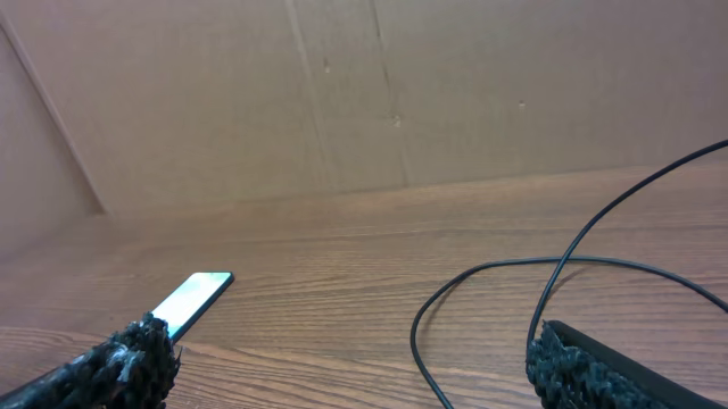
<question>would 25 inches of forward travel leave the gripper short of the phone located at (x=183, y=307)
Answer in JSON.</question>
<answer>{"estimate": false}</answer>
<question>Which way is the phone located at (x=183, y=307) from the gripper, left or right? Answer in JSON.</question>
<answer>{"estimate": "left"}</answer>
